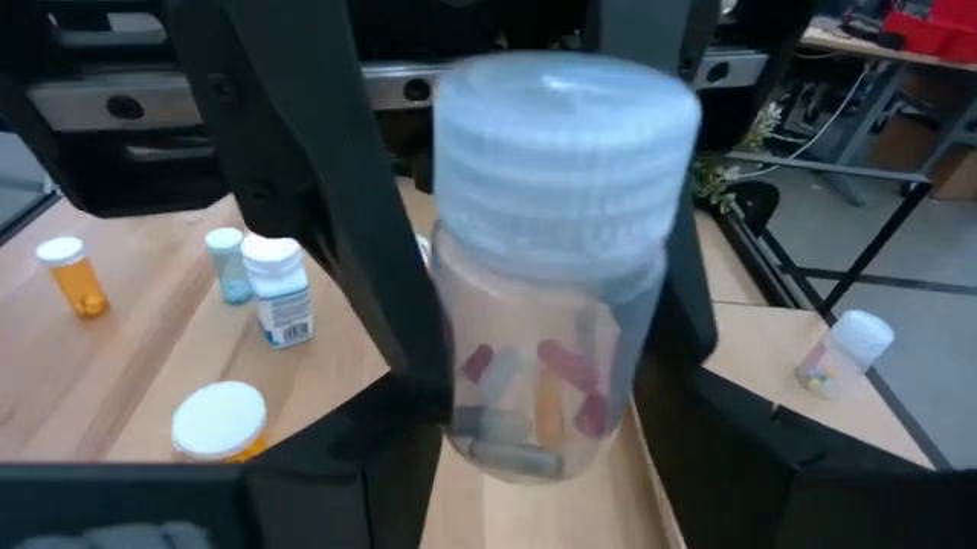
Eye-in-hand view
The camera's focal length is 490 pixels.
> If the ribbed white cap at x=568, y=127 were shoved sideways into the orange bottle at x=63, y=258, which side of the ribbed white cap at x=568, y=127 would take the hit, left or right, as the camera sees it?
left
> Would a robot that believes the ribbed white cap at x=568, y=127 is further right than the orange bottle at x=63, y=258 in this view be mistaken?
no
